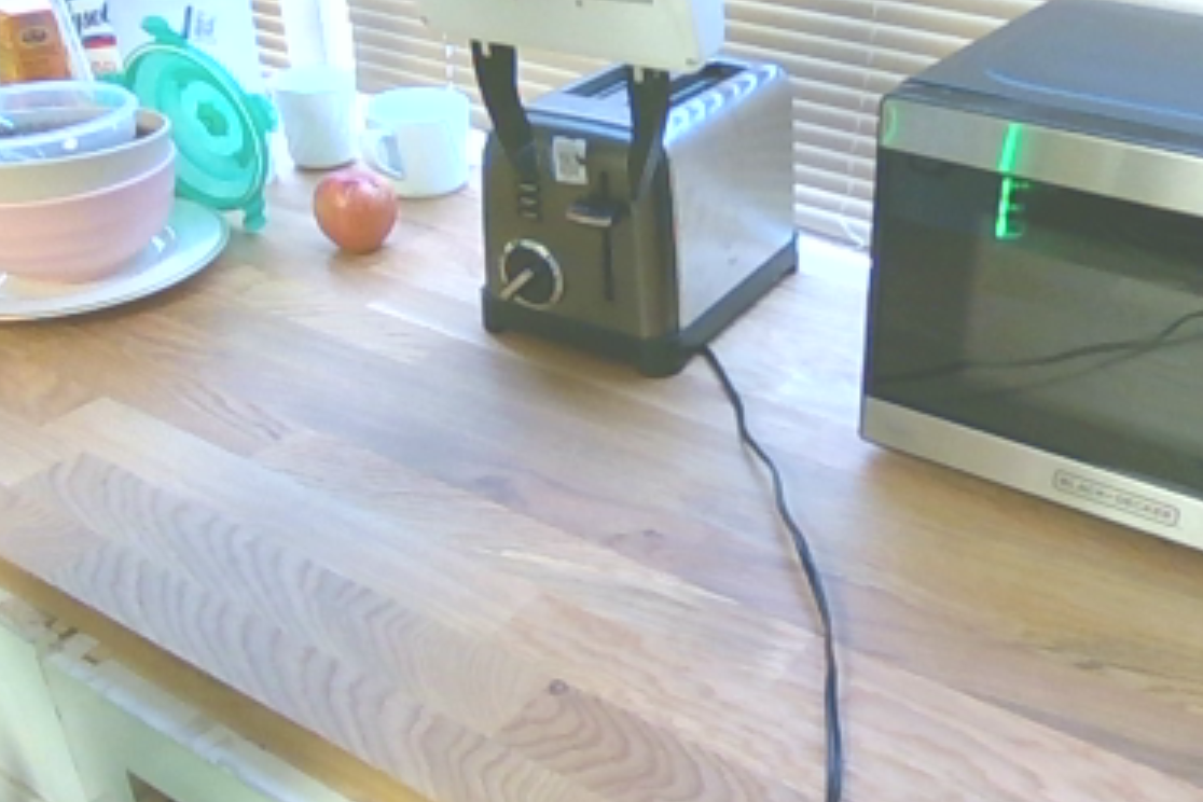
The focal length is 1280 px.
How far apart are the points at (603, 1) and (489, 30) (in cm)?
8.7
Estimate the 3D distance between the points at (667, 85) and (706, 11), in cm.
7.3
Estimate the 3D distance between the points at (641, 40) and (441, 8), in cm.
13.9
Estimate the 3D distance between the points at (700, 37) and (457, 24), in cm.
16.8
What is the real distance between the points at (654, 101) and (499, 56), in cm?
10.8
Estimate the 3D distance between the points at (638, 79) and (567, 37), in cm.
4.8
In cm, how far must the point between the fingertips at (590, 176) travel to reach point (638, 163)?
5.1
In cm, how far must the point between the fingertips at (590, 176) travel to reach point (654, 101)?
9.0
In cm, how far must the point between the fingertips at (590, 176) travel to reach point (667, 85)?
9.2
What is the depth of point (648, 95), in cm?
76.2
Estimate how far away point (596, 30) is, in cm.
74.3
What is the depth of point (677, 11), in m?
0.71
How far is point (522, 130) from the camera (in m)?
0.82
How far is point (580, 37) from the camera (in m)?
0.75
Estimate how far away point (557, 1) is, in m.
0.74
